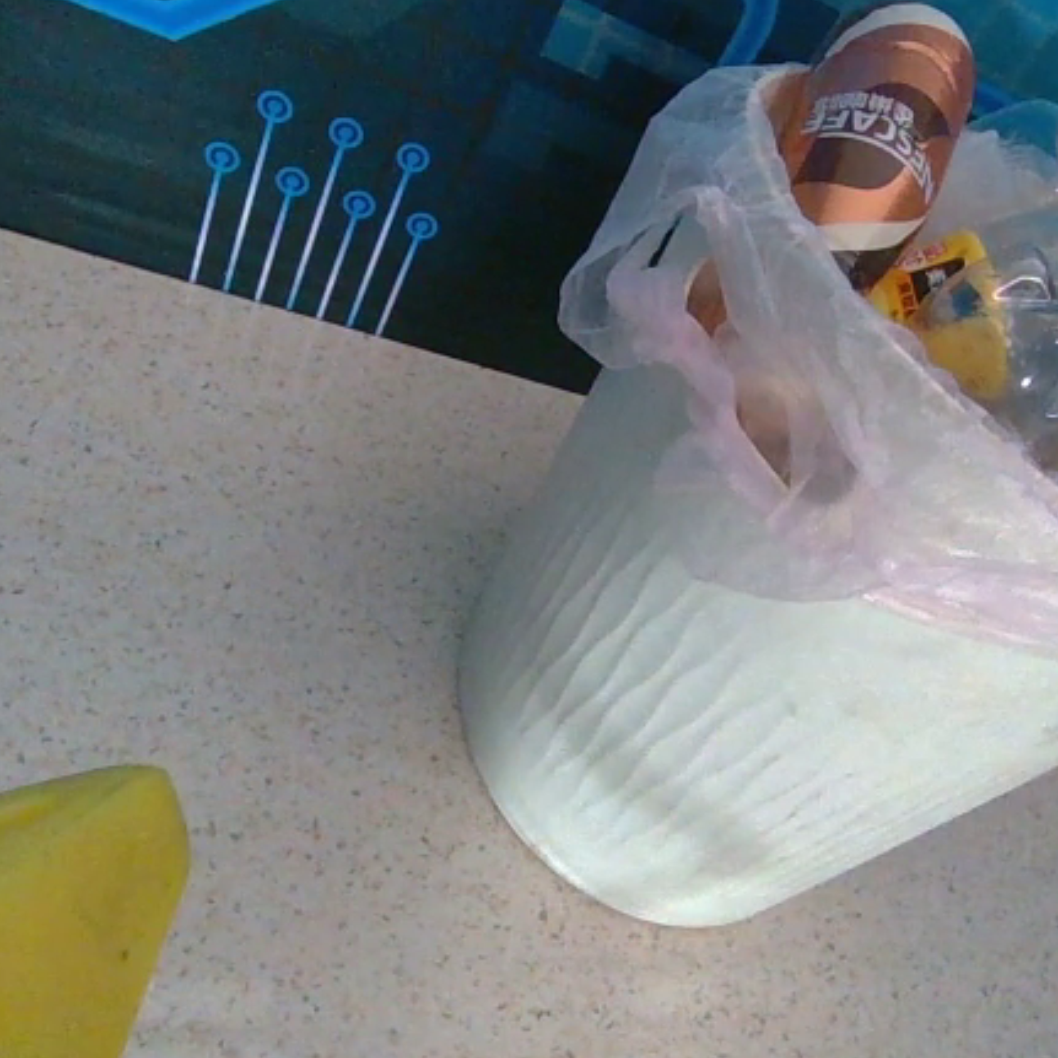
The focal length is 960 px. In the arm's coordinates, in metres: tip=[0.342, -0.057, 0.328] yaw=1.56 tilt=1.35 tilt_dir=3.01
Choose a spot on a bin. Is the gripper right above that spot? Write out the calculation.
Bin: pixel (789, 693)
Going straight down, the gripper lands: below the image
Gap right in the image: about 0.114 m
Gap up in the image: about 0.128 m
Image right, in the arm's axes = (cos(yaw), sin(yaw)) = (cos(1.56), sin(1.56)) = (0.011, 1.000)
Image up, in the arm's axes = (-sin(yaw), cos(yaw)) = (-1.000, 0.011)
Move = gap right * image right + gap up * image up = 0.114 * (0.011, 1.000) + 0.128 * (-1.000, 0.011) = (-0.127, 0.115) m
New position = tip + move = (0.342, -0.057) + (-0.127, 0.115) = (0.215, 0.058) m
Length of the move = sqrt((-0.127)^2 + 0.115^2) = 0.171 m
Lined up (within 0.02 m)? 0.171 >= 0.02, so no
